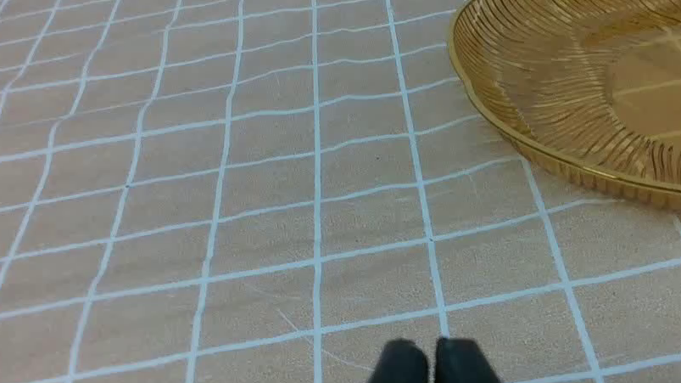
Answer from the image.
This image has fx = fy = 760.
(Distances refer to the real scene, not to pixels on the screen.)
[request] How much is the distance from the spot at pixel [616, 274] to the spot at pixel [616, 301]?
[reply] 0.5 inches
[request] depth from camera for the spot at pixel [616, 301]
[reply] 10.6 inches
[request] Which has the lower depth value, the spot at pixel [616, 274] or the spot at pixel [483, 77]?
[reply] the spot at pixel [616, 274]
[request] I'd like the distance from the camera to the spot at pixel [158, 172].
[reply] 15.6 inches
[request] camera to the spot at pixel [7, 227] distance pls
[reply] 15.2 inches
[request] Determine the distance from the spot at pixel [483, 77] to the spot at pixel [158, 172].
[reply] 6.6 inches
